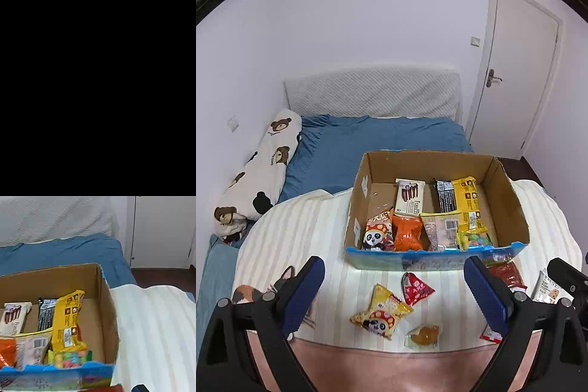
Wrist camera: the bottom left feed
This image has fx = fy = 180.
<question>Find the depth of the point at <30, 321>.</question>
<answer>43.7 centimetres.</answer>
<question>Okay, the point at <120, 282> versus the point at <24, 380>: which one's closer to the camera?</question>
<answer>The point at <24, 380>, it seems.</answer>
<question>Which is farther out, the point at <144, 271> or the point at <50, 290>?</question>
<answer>The point at <144, 271> is further away.</answer>
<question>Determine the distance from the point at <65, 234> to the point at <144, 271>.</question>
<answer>Best guess: 96.9 centimetres.</answer>
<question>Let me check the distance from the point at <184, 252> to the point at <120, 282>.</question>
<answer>My estimate is 142.4 centimetres.</answer>
